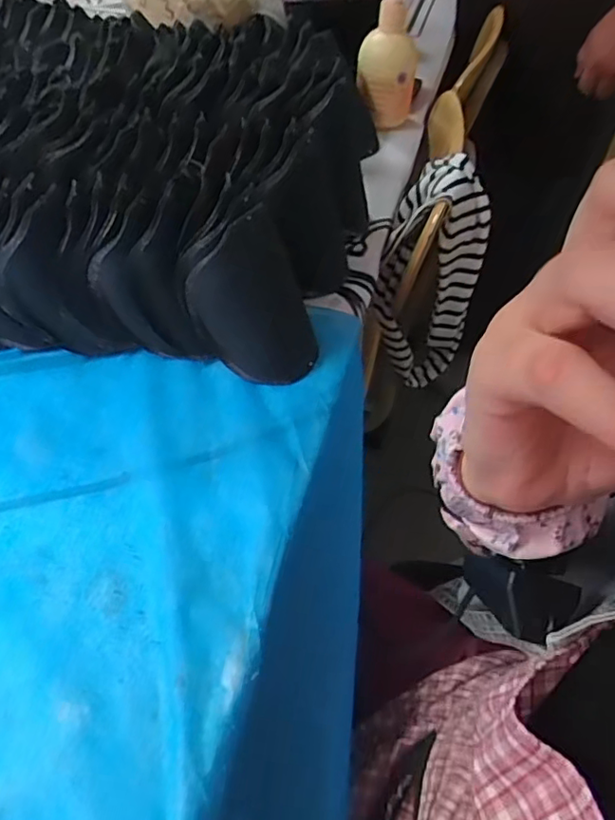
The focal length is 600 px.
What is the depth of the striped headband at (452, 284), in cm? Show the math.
Opposite edges: (465, 152), (401, 378)
Actual size ≈ 28.2 cm
Size in pixels = √((465 − 401)² + (378 − 152)²) = 235 px
Depth = focal length × actual size ÷ size in pixels = 600 × 28.2 ÷ 235 = 72.0 cm
